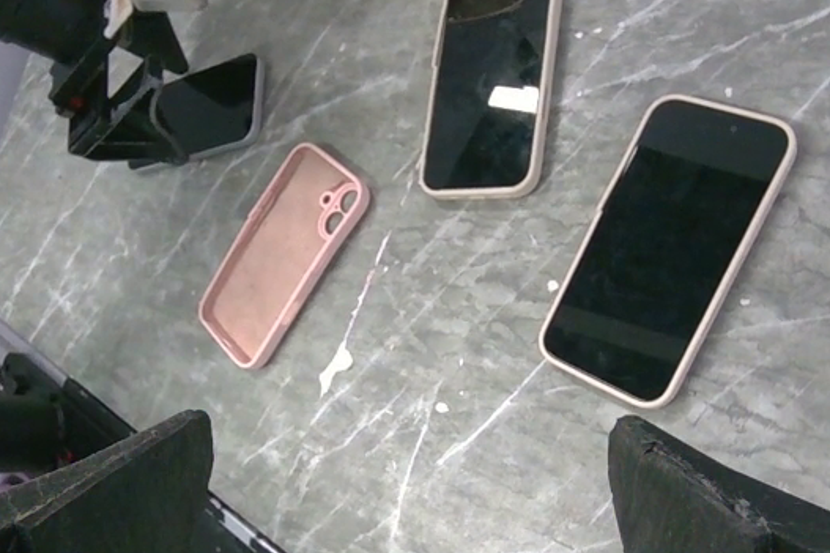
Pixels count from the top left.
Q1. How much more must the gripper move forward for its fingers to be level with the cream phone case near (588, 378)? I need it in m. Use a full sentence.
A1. Counting only the direction the gripper points, the cream phone case near (588, 378) is ahead of the jaw tips by 0.128 metres.

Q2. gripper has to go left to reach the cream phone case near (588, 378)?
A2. nope

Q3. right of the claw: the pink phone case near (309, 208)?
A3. nope

